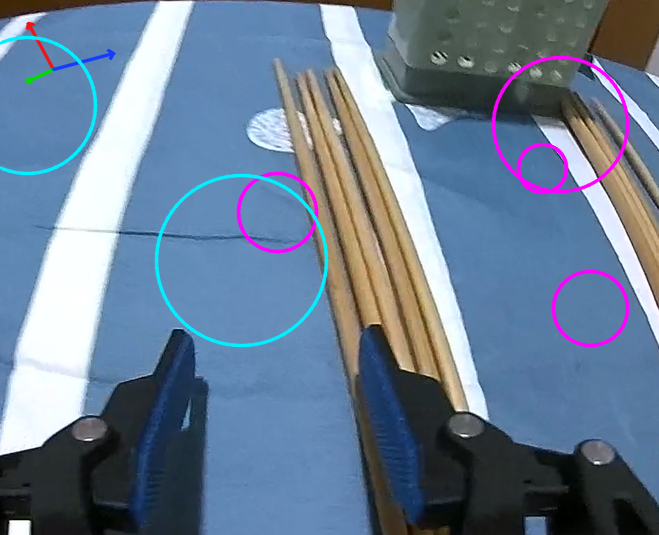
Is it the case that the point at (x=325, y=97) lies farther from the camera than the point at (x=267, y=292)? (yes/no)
Yes

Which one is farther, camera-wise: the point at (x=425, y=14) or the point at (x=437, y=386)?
point at (x=425, y=14)

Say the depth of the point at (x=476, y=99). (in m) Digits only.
0.267

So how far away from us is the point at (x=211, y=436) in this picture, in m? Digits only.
0.130

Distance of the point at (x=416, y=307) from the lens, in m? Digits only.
0.165

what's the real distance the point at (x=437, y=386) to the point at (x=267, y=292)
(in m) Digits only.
0.083

